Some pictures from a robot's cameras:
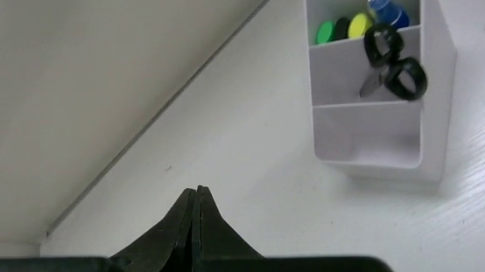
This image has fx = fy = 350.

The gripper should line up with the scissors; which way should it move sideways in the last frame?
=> right
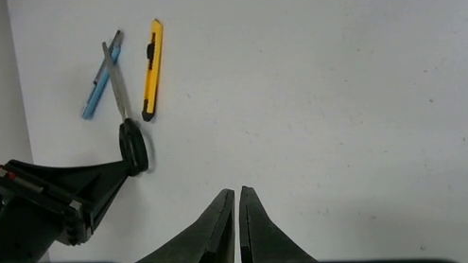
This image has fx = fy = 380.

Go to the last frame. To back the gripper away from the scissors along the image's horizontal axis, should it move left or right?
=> right
